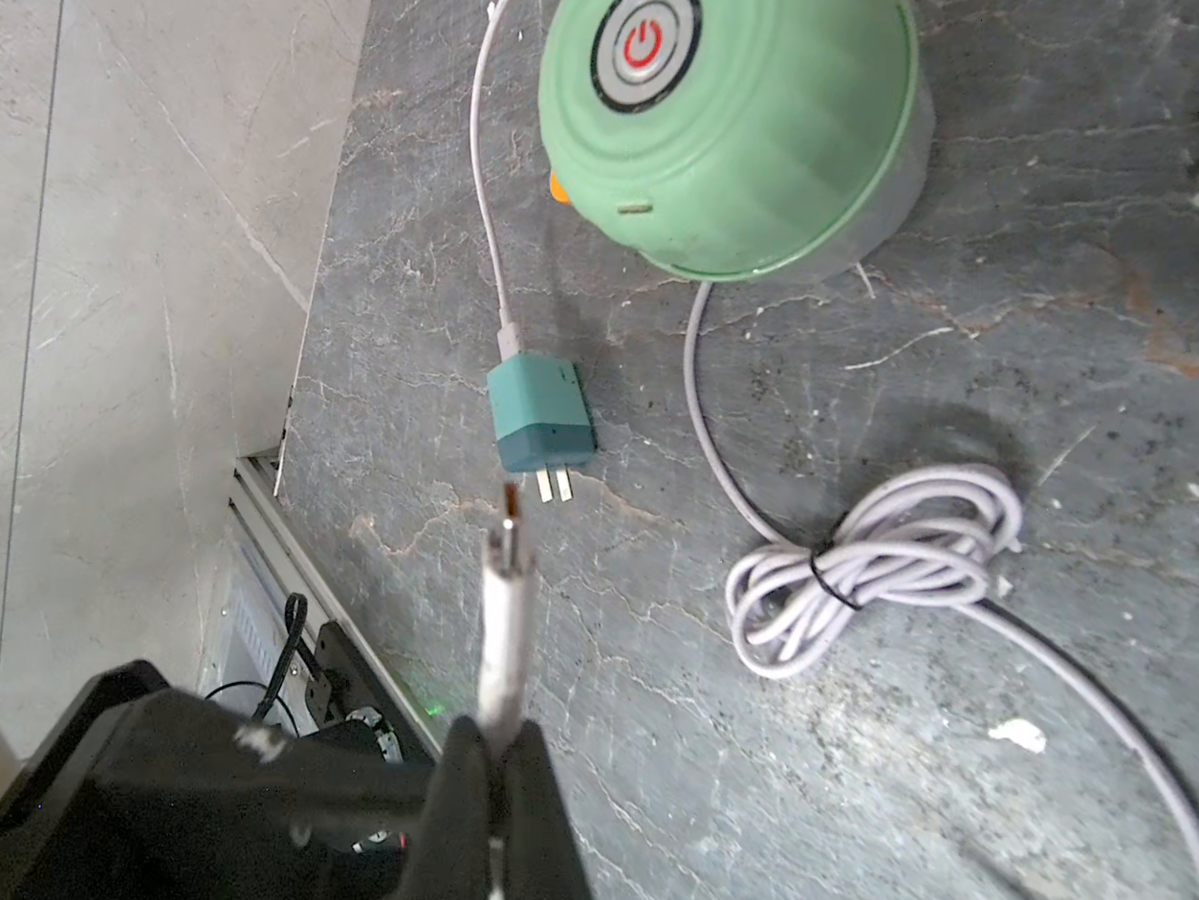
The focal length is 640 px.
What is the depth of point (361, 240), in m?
0.468
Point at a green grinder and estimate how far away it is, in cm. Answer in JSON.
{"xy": [735, 96], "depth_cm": 13.3}
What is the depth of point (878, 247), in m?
0.215
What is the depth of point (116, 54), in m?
0.455
